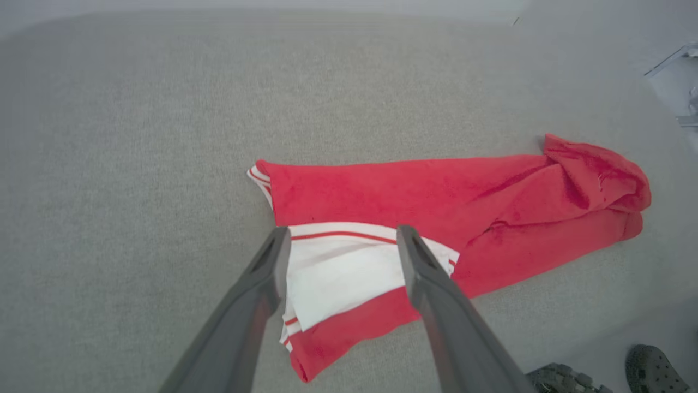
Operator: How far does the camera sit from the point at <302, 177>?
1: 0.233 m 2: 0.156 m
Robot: 1
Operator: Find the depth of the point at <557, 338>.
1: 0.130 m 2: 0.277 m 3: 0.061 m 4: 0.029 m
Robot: 2
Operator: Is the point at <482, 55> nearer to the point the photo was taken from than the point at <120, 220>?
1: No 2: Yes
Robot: 1
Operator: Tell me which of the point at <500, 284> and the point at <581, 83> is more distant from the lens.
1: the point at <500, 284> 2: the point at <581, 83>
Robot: 2
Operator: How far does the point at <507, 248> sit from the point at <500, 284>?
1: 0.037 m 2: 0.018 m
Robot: 1
